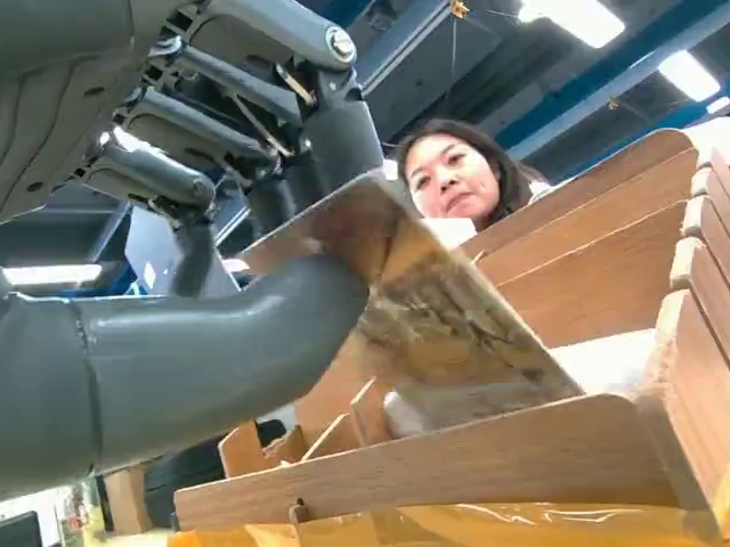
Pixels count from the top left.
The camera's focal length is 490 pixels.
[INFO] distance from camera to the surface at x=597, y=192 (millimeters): 199
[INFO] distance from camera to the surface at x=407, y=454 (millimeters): 104
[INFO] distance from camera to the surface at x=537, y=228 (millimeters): 215
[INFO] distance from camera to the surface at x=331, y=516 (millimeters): 124
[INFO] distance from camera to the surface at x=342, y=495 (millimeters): 121
